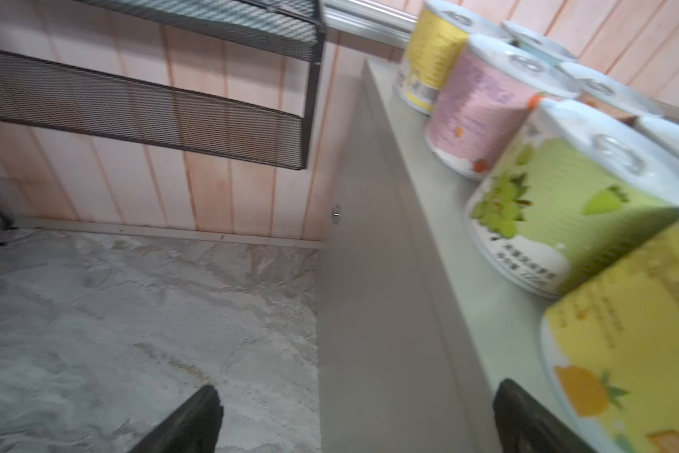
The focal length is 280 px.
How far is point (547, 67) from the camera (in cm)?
19.1
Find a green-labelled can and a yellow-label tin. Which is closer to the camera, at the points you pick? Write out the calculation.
Green-labelled can: at (583, 189), depth ≈ 10.7 cm
Yellow-label tin: at (652, 343), depth ≈ 8.3 cm
Depths: 8.3 < 10.7
Closer: yellow-label tin
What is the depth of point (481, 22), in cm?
23.1
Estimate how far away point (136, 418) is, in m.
0.340
